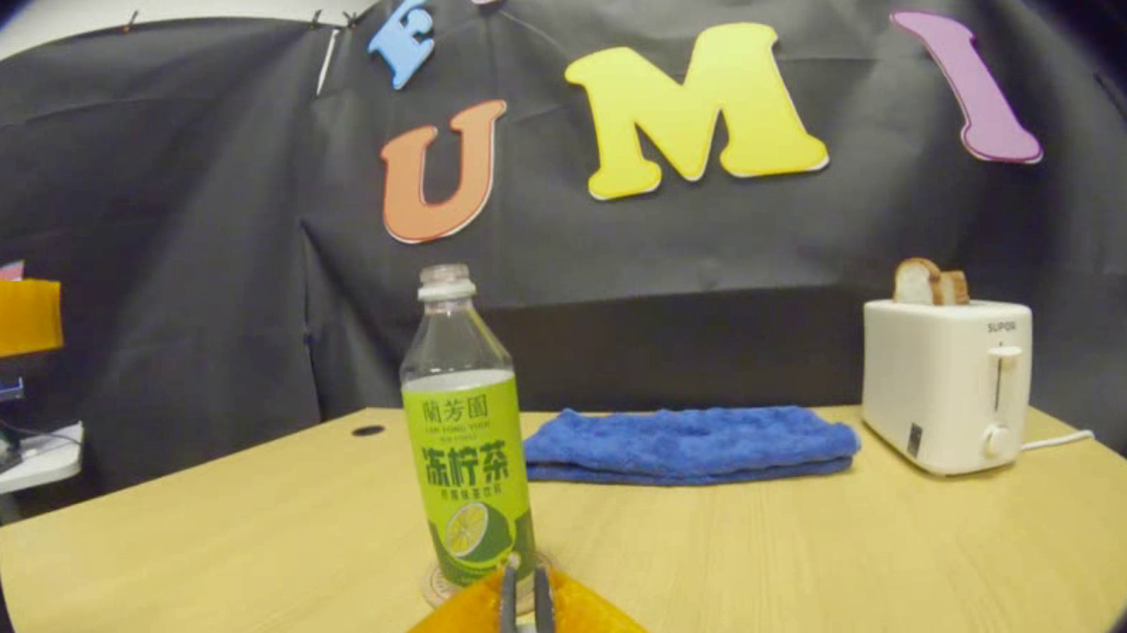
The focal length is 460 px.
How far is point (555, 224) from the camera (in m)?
0.68
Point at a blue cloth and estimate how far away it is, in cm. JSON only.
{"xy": [730, 443], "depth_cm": 42.1}
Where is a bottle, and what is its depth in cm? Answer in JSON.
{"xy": [459, 386], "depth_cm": 22.0}
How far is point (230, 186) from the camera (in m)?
0.85
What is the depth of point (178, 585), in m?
0.24
